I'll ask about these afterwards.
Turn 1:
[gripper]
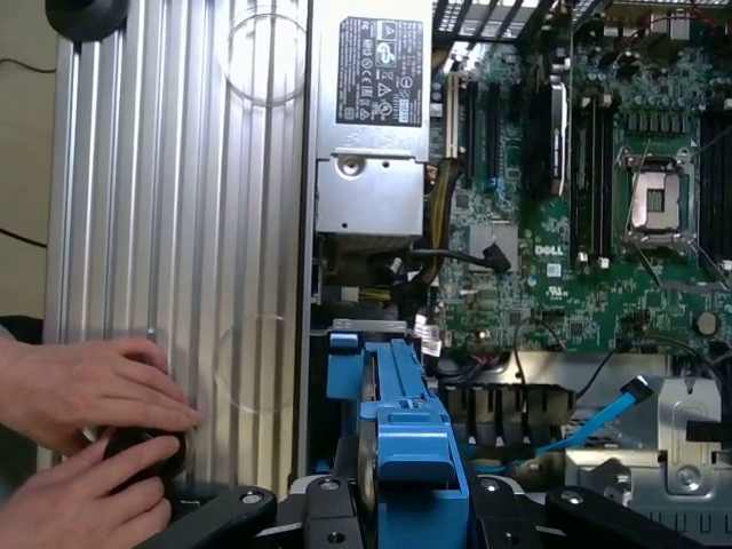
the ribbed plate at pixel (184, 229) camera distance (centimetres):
42.9
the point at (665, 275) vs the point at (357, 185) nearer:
point at (357, 185)
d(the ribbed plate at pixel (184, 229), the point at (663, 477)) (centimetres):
45.3
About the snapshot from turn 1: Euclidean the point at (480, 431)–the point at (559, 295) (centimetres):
16.0
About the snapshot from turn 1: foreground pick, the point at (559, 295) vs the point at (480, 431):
point at (480, 431)
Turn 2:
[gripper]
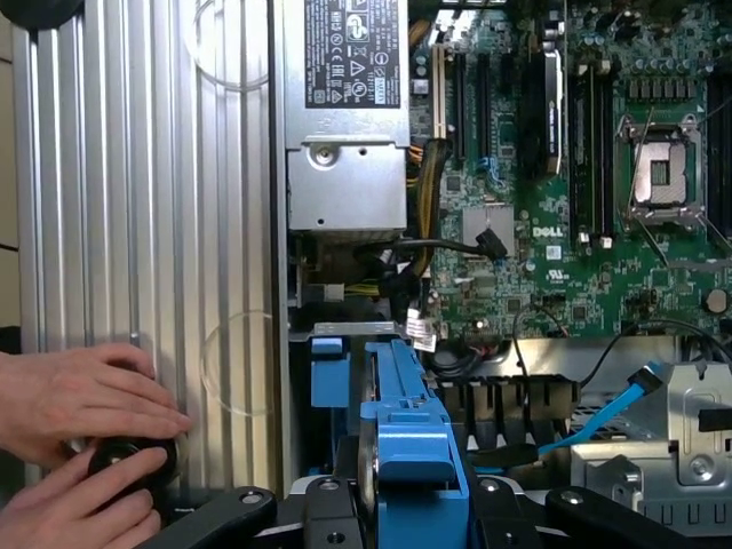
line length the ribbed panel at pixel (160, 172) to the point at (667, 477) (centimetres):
47.4
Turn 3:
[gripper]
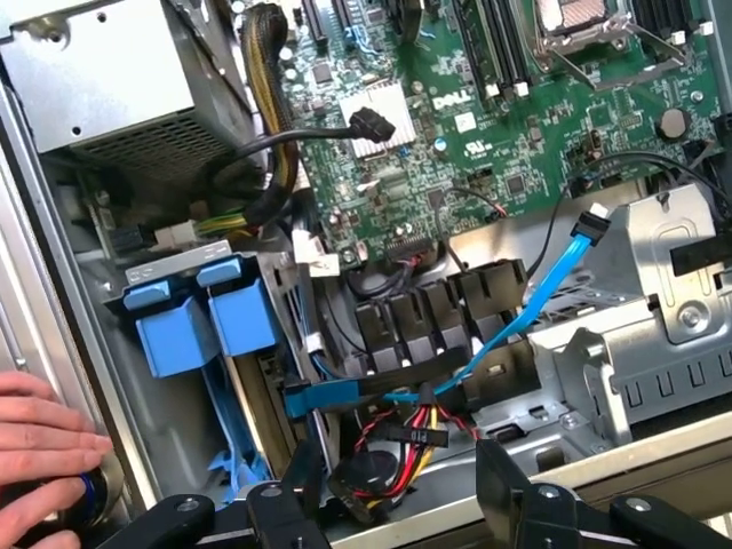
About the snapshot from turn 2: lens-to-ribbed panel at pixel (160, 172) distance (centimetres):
40.5
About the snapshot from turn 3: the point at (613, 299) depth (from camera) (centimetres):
26.3
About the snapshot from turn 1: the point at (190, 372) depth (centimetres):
42.6
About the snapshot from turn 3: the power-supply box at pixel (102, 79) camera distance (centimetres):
16.9
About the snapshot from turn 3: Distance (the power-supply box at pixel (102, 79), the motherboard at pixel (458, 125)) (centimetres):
22.8
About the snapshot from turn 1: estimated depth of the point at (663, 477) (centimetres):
33.3
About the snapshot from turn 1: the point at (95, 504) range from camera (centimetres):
32.1
